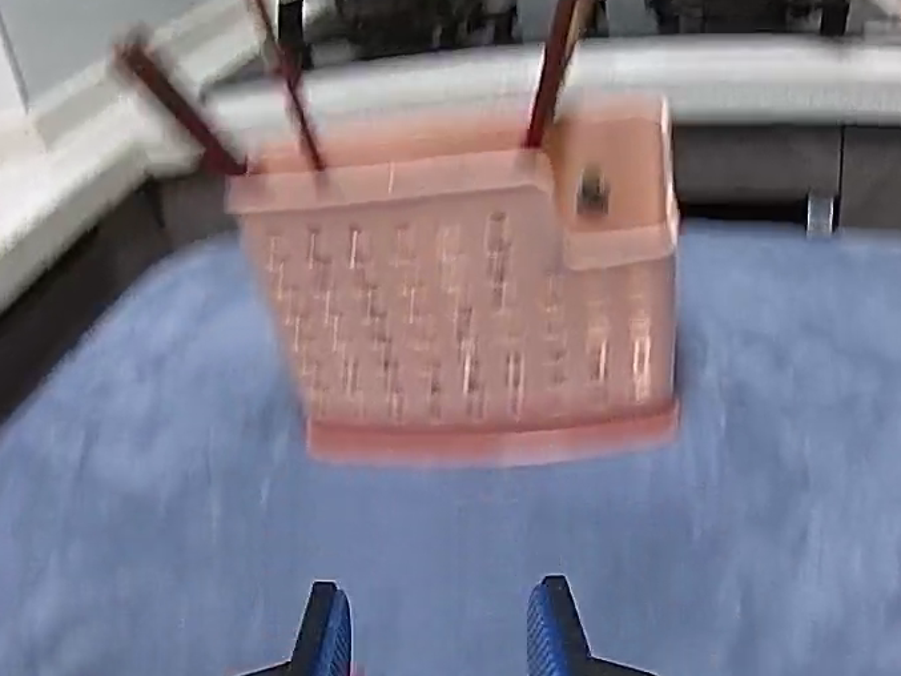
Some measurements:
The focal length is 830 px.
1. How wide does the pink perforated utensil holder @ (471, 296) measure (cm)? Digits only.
17.6
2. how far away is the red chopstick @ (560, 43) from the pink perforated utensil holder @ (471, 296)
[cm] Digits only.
11.4
